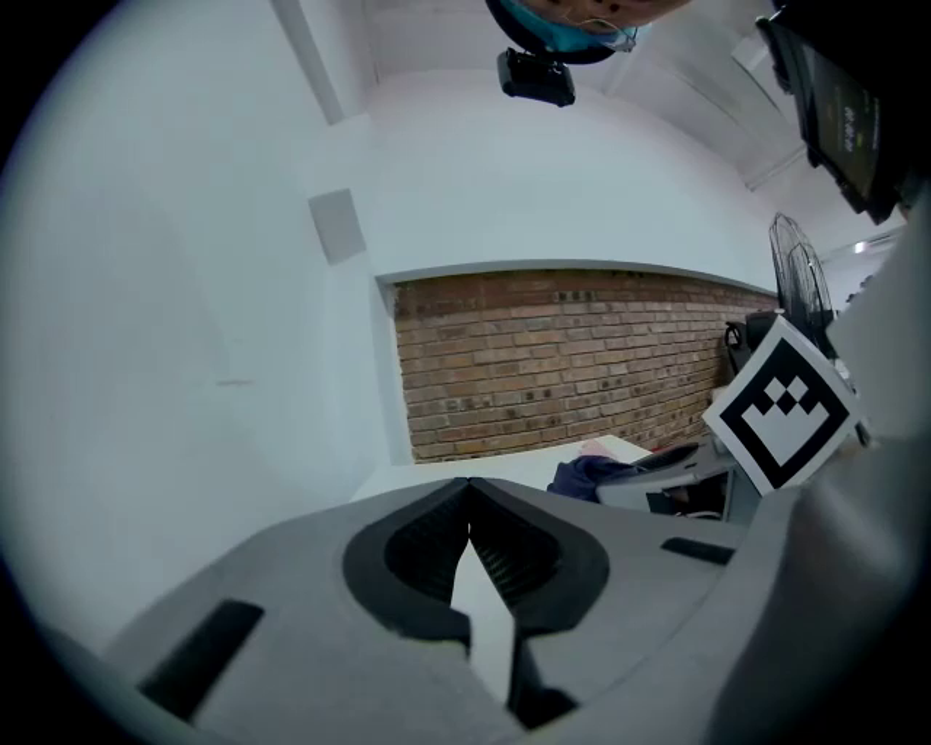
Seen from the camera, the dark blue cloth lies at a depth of 18.5 cm.
